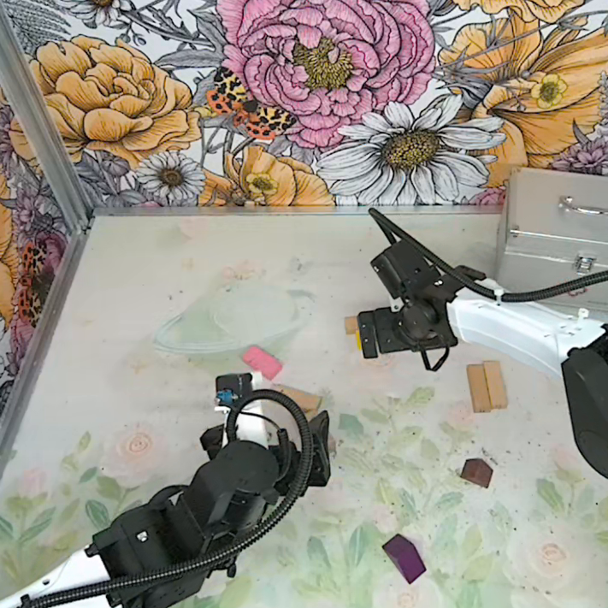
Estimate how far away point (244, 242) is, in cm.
124.0
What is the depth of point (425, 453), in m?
0.933
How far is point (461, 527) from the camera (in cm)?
86.7
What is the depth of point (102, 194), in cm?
125.2
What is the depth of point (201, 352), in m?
1.044
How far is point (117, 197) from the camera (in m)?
1.260
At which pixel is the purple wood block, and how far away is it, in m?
(404, 554), 0.830 m
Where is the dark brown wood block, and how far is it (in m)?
(475, 470), 0.898 m
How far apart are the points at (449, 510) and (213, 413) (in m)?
0.371
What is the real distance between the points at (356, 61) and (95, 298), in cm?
59.6
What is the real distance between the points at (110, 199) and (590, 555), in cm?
103.1
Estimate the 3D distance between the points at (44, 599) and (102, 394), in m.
0.514
